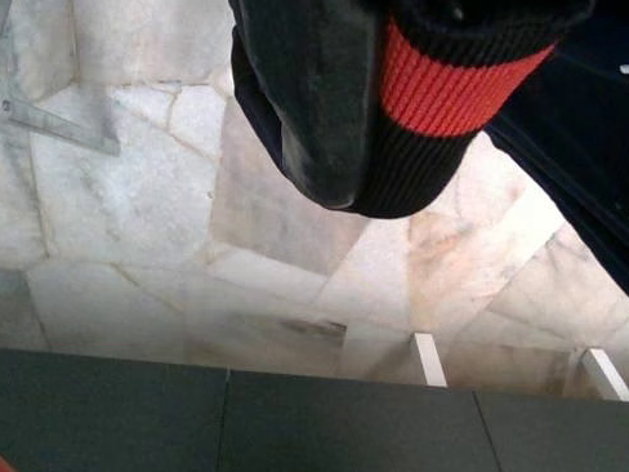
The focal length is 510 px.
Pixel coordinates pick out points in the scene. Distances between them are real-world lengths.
Please give distance of the point at x=298, y=252 from the point at x=130, y=230.
28.5 cm
depth from camera for the point at x=130, y=230
88.4 cm
What's the range from the camera to the point at x=298, y=252?
92.2 cm
camera to the point at x=322, y=263 distance pls
93.6 cm
From the camera, how far is the point at x=472, y=293?
98.7 cm
What's the z-distance of the point at x=5, y=244 from the camera?
89.1 cm
